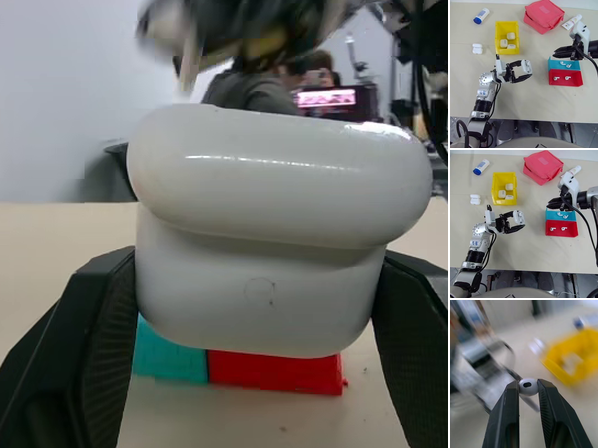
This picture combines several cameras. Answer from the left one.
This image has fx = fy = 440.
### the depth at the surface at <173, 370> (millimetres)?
258 mm

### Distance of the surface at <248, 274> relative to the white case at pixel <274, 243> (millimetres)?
8 mm

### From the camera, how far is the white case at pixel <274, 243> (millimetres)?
80 mm

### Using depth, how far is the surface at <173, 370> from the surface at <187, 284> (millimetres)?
192 mm

